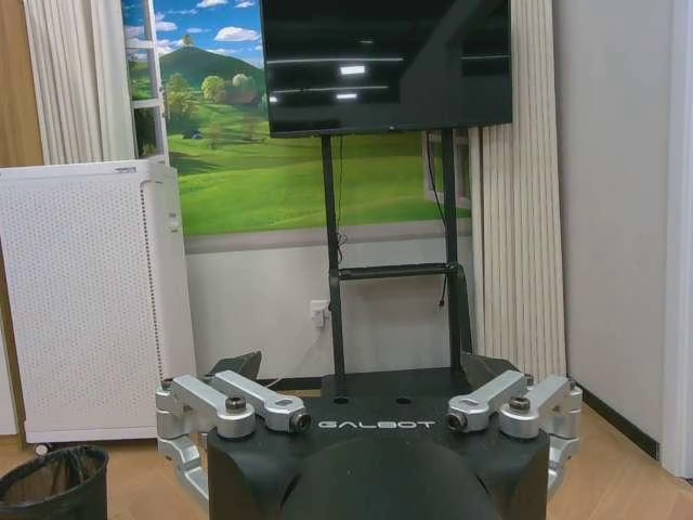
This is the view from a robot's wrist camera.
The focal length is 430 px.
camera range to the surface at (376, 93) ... 1.65 m
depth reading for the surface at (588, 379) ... 1.72 m
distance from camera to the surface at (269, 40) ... 1.62 m
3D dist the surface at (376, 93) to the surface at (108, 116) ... 1.13 m
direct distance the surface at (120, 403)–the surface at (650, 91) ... 2.04 m
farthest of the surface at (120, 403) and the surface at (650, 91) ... the surface at (120, 403)
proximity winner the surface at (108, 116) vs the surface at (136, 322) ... the surface at (136, 322)
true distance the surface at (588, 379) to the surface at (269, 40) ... 1.85 m
